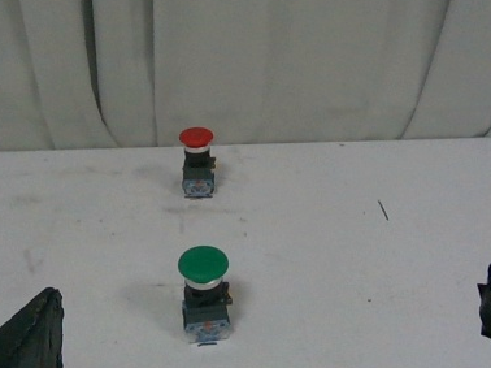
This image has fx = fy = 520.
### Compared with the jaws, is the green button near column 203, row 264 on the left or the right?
Left

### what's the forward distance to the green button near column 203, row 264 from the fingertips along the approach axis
23.0 centimetres

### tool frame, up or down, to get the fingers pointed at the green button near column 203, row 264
Down

